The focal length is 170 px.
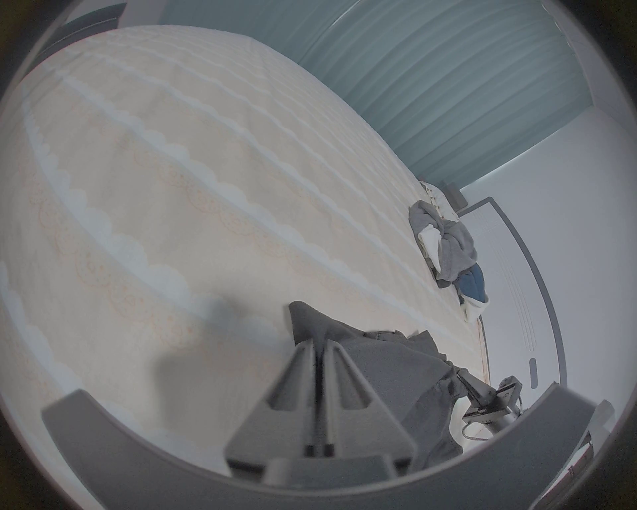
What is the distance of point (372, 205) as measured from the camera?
0.27 meters

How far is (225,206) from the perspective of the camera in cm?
11.1

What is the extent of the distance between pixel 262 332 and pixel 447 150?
176.6 cm

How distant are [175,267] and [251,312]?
51 mm

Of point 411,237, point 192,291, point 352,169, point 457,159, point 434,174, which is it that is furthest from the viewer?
point 434,174

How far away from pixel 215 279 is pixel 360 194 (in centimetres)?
23.8

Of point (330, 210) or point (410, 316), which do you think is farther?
point (410, 316)

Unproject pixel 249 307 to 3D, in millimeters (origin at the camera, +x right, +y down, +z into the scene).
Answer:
(-41, 32, 97)

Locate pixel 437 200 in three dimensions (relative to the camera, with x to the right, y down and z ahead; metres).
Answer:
(0.770, -0.354, 0.942)

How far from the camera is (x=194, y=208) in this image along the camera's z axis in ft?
0.31

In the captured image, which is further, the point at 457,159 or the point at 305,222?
the point at 457,159

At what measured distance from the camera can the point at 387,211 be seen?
31.0 cm

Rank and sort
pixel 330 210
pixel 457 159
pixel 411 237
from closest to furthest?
pixel 330 210 < pixel 411 237 < pixel 457 159

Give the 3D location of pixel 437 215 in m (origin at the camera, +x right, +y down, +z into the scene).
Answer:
(0.326, -0.109, 0.408)

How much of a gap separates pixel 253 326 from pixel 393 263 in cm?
21.0

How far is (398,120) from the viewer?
3.345ft

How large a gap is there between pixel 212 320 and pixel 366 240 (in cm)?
18.3

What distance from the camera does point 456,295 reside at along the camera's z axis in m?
0.50

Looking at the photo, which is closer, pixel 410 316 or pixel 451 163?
pixel 410 316

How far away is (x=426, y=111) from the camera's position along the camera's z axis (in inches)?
35.54

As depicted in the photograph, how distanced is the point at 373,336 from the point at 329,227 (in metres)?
0.11

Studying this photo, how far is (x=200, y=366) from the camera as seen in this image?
67 millimetres

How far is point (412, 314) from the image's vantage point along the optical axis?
0.22 m
